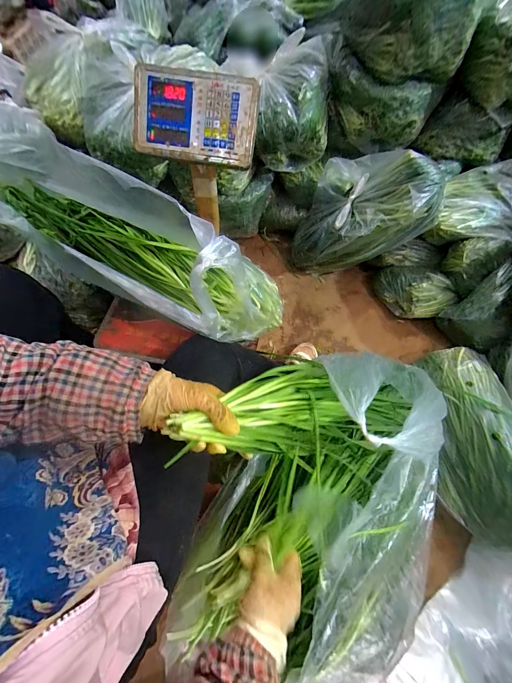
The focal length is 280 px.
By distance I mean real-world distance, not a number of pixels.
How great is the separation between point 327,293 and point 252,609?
0.840 meters

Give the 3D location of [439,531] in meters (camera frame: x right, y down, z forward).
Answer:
(0.425, 0.441, 0.653)

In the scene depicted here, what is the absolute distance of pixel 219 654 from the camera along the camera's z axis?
0.885ft

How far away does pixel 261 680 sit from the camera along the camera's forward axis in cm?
25.6

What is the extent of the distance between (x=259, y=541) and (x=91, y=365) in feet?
1.014

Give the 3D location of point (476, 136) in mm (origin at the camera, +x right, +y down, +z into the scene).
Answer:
(622, -578, 796)

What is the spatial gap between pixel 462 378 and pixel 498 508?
277mm

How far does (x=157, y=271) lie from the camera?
49.3cm

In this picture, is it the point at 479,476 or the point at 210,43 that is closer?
the point at 479,476

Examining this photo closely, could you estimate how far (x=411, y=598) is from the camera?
431 mm

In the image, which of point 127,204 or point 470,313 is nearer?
point 127,204

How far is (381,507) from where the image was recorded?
0.448m

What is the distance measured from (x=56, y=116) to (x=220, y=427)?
119.1cm

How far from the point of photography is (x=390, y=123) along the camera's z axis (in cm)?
77.4

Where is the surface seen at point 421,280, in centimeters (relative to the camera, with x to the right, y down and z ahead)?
(48.9, -18.0, 83.4)

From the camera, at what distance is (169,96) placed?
561mm

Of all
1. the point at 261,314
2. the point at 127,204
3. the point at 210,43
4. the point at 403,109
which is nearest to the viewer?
the point at 261,314

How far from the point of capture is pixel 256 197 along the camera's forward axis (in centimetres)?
95.2

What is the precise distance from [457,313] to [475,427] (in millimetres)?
330

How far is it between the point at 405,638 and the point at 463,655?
0.868 ft

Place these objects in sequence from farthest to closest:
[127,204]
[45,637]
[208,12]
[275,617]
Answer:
[208,12]
[127,204]
[275,617]
[45,637]

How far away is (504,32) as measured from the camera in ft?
2.035

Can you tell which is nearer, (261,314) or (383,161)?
(261,314)
